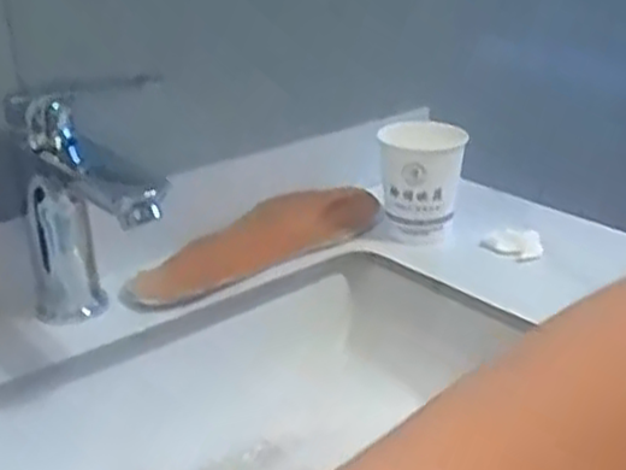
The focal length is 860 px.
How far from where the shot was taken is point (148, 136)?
3.135ft

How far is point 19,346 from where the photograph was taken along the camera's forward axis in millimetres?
563

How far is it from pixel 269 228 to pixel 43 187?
0.21 metres

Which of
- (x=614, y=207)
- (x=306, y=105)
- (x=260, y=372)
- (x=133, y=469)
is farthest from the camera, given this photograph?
(x=306, y=105)

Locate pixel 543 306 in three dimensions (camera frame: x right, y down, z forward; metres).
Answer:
(0.180, 0.056, 0.670)

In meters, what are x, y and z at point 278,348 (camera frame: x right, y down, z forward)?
(-0.026, 0.087, 0.661)

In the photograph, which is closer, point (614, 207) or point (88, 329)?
point (88, 329)

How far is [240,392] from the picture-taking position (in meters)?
0.63

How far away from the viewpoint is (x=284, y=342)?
0.66 metres

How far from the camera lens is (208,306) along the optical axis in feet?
2.07

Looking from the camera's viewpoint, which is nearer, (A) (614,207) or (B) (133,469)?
(B) (133,469)

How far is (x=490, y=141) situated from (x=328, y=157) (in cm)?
14.7

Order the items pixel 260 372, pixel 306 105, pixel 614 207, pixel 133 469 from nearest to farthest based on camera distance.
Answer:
pixel 133 469 < pixel 260 372 < pixel 614 207 < pixel 306 105

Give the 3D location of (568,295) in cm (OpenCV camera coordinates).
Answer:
(19.9, 4.7, 66.4)

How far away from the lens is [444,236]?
70.1cm

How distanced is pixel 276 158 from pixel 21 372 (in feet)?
1.11

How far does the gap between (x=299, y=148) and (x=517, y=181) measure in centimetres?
20.2

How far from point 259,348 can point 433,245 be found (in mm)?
165

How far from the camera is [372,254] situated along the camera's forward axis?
0.69 meters

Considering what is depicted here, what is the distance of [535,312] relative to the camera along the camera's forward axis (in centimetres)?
67.3

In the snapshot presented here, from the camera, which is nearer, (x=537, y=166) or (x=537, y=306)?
(x=537, y=306)

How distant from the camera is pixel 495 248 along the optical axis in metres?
0.69

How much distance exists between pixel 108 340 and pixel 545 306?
0.33 meters
